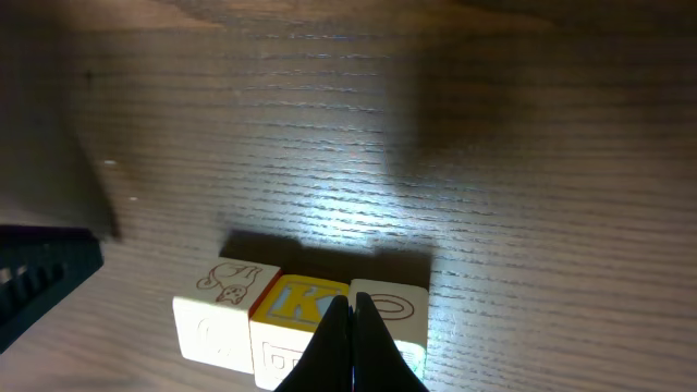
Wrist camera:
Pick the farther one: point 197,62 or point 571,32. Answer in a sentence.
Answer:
That would be point 197,62.
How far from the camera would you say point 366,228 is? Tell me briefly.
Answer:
Roughly 129 millimeters.
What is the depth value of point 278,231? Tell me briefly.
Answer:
About 139 millimeters from the camera.
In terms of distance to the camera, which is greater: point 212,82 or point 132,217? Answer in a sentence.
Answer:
It's point 132,217.
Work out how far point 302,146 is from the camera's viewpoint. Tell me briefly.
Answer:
About 125 millimeters.
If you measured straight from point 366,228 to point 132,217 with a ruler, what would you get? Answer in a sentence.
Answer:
It comes to 105 millimeters.
